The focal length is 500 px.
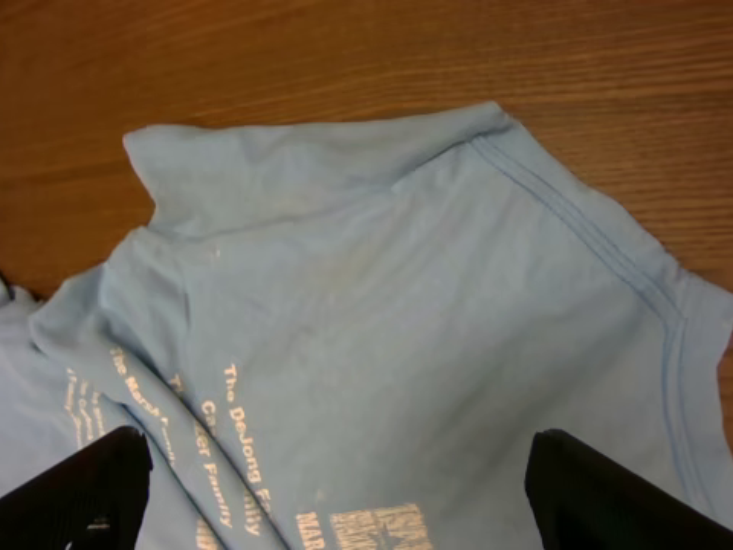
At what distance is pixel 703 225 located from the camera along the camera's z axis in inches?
9.63

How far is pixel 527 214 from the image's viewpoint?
0.265m

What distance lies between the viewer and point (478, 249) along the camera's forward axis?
269 millimetres

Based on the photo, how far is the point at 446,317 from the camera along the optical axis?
0.269 meters

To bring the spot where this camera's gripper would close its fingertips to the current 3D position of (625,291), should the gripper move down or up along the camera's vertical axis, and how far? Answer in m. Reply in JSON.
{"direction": "up", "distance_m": 0.027}

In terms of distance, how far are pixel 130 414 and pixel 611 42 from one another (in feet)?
1.171

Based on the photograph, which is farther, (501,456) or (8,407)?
(8,407)

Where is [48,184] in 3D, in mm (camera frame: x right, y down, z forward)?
(-237, -68, 353)

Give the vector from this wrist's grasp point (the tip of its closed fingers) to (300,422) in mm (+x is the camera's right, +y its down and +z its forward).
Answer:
(-32, 50, 187)

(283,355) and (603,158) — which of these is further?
(283,355)

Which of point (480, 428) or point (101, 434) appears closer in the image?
point (480, 428)

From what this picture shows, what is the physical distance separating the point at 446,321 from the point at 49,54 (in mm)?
366

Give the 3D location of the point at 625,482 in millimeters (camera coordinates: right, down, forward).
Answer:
(36, 29, 72)

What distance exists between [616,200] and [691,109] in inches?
2.24

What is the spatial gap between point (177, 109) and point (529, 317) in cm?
26.2

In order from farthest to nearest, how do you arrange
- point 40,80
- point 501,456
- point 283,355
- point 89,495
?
point 40,80 > point 283,355 > point 501,456 > point 89,495

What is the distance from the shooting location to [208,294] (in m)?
0.307

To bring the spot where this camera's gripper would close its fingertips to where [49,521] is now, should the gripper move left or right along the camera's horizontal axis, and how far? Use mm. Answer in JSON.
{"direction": "left", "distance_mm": 35}

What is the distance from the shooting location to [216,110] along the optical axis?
32.3cm

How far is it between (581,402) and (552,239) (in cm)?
8.2

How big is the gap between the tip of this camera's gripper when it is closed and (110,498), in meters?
0.040

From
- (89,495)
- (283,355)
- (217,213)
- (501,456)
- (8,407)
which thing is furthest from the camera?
(8,407)

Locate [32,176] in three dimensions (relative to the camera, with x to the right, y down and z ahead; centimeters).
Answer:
(-25.3, -7.5, 35.8)

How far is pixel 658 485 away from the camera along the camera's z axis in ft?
0.773

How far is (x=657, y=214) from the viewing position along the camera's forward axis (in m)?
0.250

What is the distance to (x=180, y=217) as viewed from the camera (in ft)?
1.048

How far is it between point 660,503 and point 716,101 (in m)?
0.254
